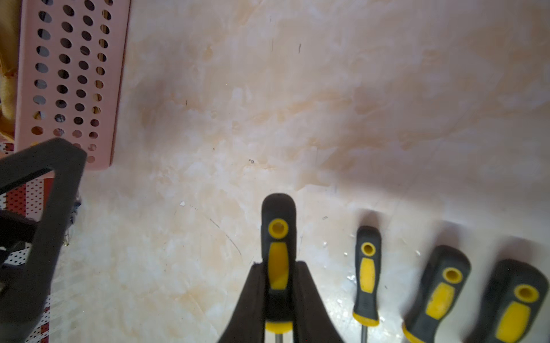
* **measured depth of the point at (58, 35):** 19.6 cm
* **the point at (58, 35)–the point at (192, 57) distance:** 13.5 cm
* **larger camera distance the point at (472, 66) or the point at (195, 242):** the point at (195, 242)
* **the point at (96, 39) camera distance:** 22.3 cm
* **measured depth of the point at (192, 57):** 20.5 cm
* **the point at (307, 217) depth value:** 15.5 cm
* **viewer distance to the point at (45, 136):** 20.6 cm
